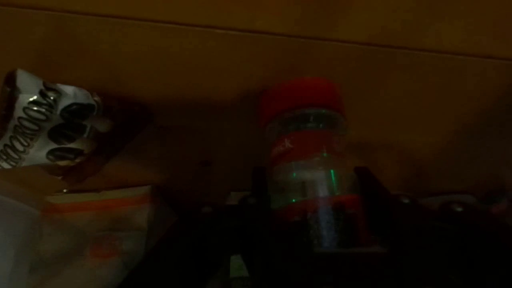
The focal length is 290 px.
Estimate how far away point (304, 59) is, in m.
0.176
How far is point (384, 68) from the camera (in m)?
0.182
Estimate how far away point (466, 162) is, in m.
0.264
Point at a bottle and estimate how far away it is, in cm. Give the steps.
Location: (315, 200)
Edges: (269, 172), (344, 159)
Apparent span = sqrt((344 - 269)**2 + (172 - 159)**2) = 76 px
True span ~ 3.8 cm
Distance = focal length * true span / apparent span = 290 * 3.8 / 76 = 14.5 cm
